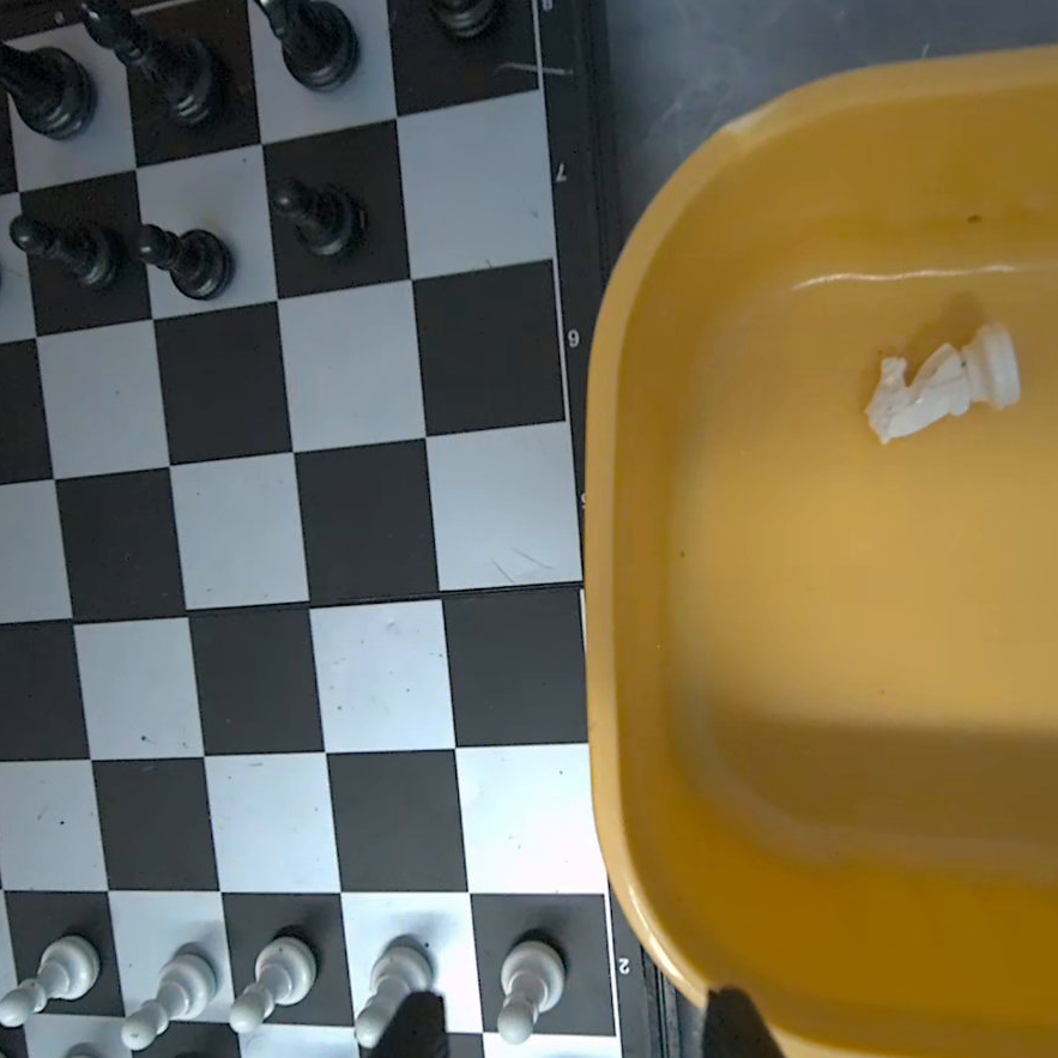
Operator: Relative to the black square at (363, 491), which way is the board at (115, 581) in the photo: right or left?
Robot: Left.
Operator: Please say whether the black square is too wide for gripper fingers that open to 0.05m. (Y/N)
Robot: N.
